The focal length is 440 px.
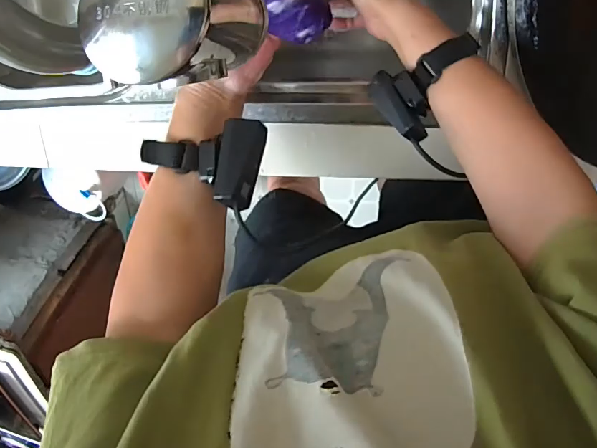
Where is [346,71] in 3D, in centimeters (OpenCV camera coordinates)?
(7.1, -22.3, 61.8)

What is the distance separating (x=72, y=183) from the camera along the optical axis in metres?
1.091

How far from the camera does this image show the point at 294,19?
357 mm

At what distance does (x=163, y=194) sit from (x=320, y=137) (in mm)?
206

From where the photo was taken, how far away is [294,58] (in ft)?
2.068

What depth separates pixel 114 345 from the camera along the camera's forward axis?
1.002 ft

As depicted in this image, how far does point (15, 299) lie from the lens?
3.261ft

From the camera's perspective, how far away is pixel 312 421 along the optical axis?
20.8 cm

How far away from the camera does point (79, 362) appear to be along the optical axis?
296 millimetres

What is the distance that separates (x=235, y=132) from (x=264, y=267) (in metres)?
0.252

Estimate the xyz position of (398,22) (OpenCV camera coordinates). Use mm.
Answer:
(93, -184, 369)

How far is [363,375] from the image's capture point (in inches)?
9.31

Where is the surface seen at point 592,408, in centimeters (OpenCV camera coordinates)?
(13.2, 9.0, 15.6)

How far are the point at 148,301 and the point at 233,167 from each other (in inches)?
4.93

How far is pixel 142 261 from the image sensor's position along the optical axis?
0.339m
